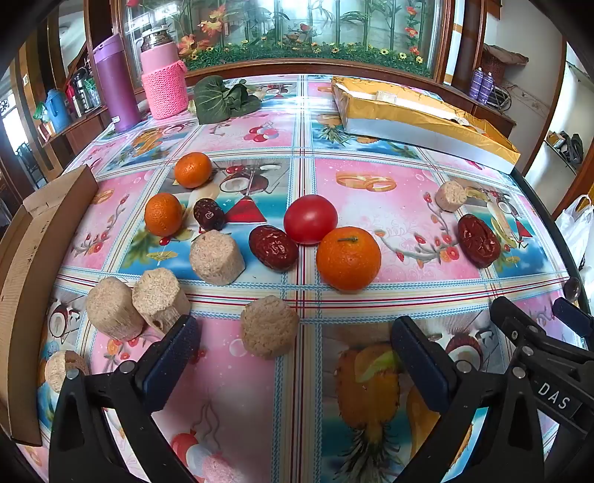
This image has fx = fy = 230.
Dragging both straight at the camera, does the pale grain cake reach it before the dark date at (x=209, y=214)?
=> yes
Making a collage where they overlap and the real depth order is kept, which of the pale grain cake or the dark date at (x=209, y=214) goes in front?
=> the pale grain cake
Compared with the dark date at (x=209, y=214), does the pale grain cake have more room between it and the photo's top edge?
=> yes
